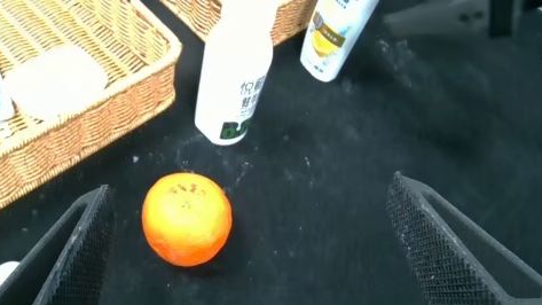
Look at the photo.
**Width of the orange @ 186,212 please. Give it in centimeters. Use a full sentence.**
The breadth of the orange @ 186,212 is about 6.8 cm.

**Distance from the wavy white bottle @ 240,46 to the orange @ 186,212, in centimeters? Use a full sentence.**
From the orange @ 186,212 to the wavy white bottle @ 240,46 it is 14.0 cm.

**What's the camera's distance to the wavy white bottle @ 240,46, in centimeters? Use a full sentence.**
The camera is separated from the wavy white bottle @ 240,46 by 29.4 cm.

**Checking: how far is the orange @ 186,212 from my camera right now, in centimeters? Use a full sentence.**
Seen from the camera, the orange @ 186,212 lies at a depth of 27.2 cm.

